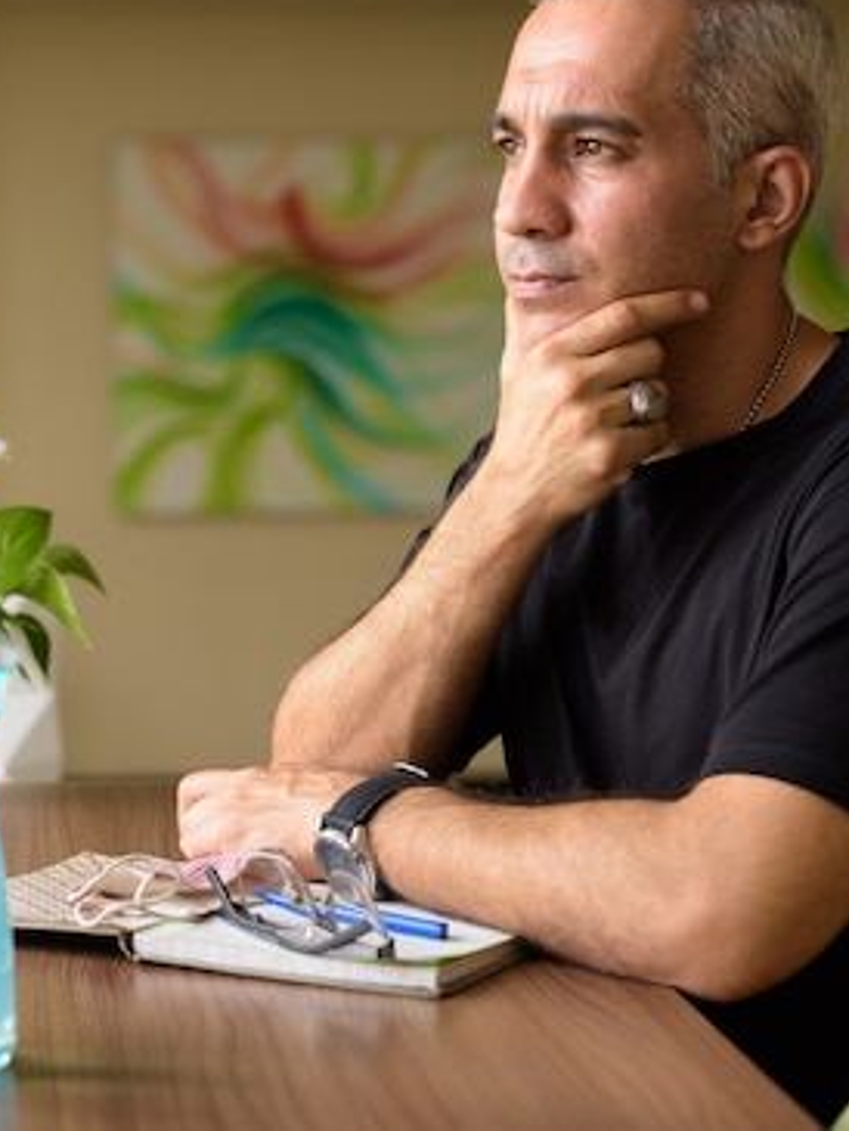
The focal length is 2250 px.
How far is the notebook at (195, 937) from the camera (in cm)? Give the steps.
Edge pixels: (8, 882), (490, 973)
Real size across the line of sight: about 28.1 cm
Size in the image = sqrt((490 - 8)^2 + (973 - 882)^2) = 491 px
Depth = focal length * real size / size in the image = 2250 * 28.1 / 491 = 128.8 cm
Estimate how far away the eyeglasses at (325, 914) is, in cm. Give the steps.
Edge pixels: (209, 888), (387, 928)
Real size across the line of sight: about 10.7 cm
Size in the image = sqrt((387 - 209)^2 + (928 - 888)^2) = 182 px
Depth = focal length * real size / size in the image = 2250 * 10.7 / 182 = 132.3 cm
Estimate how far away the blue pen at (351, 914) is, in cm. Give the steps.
Edge pixels: (258, 894), (450, 929)
Real size across the line of sight: about 11.8 cm
Size in the image = sqrt((450 - 258)^2 + (929 - 894)^2) = 195 px
Depth = focal length * real size / size in the image = 2250 * 11.8 / 195 = 136.2 cm
